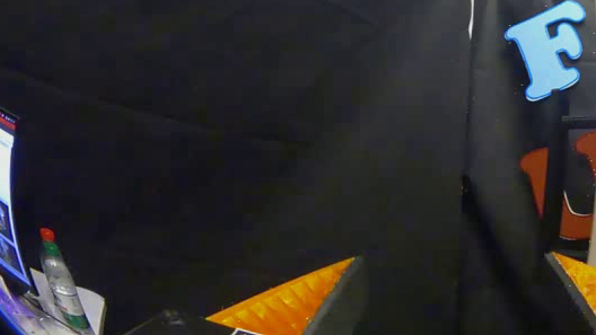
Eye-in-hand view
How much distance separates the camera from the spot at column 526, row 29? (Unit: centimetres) 85.8
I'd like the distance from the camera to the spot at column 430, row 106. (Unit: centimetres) 89.8
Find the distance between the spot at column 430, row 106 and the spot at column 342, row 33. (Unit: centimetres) 35.0
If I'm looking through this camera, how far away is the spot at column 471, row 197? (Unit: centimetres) 99.8
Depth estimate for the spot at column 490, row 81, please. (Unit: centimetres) 94.9
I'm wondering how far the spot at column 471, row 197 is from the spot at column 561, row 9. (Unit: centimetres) 71.8
